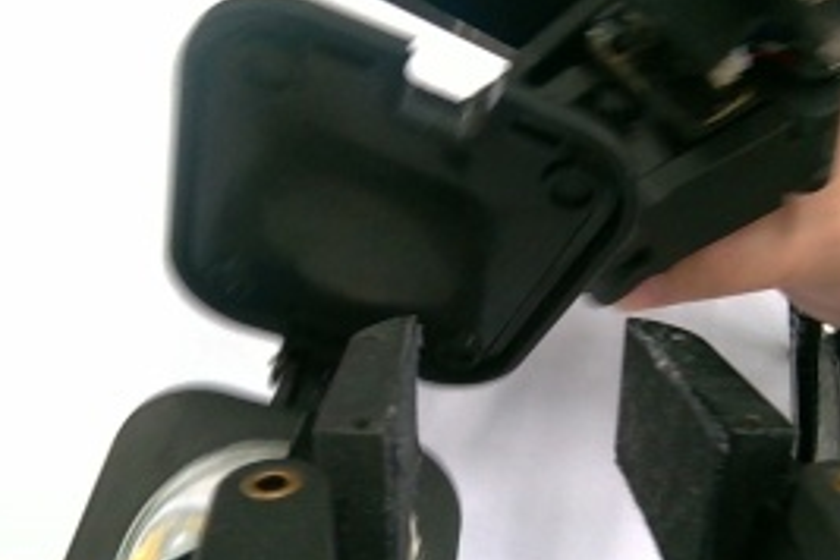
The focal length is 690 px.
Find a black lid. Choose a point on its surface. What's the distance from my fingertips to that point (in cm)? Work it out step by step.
Where the fingertips would meet: at (513, 377), depth ≈ 11.2 cm
Black lid: at (382, 202), depth ≈ 11.6 cm
Forward = object depth − fingertip depth = 11.6 − 11.2 = 0.4 cm
Right of the fingertips ≈ -2.2 cm
Down from the fingertips ≈ -2.9 cm
Straight-line distance = √(forward² + right² + down²) = √(0.4² + (-2.2)² + (-2.9)²) = 3.7 cm
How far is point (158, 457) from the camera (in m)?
0.137
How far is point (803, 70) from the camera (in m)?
0.147
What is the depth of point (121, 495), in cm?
13.1
